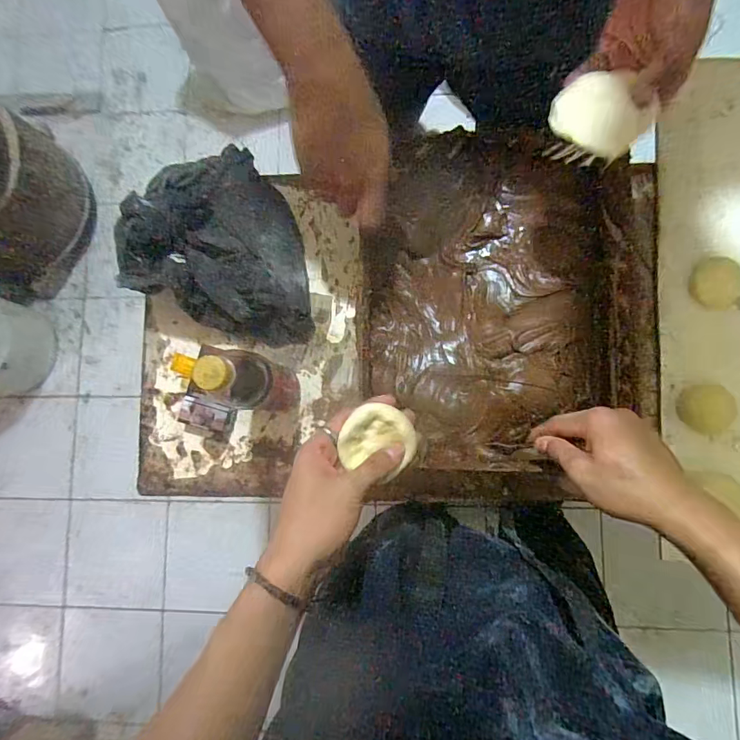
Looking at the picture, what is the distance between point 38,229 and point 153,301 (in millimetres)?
1197

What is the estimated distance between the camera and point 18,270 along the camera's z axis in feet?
4.67

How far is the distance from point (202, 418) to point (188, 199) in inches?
10.43

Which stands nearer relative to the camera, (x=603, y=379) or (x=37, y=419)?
(x=603, y=379)

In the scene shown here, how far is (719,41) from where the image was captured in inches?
63.45

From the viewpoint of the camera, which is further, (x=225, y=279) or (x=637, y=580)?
(x=637, y=580)

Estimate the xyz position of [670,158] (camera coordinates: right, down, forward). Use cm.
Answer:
(35.3, -24.9, 55.8)

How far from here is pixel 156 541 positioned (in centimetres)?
144.7

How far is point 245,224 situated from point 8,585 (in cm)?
165.7

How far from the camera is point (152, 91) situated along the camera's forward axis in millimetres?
1691

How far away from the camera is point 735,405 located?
0.51 metres

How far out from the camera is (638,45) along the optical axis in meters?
0.40

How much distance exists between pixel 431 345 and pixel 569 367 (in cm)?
15.0

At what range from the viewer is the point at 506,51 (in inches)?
19.31

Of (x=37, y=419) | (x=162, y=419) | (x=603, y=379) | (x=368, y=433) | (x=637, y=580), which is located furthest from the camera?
(x=37, y=419)

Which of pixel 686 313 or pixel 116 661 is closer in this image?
pixel 686 313

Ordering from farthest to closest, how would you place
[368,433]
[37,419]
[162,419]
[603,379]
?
[37,419] > [162,419] > [603,379] > [368,433]

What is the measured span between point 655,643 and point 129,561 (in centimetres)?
154.3

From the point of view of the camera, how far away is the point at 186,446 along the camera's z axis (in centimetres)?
57.8

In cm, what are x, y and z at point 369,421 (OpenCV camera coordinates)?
(-0.1, 4.3, 38.8)

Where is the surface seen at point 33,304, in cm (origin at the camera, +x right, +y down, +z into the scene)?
(-105.5, -20.5, 148.5)

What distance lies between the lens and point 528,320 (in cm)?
51.2

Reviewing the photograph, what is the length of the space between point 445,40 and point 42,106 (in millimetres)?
1817
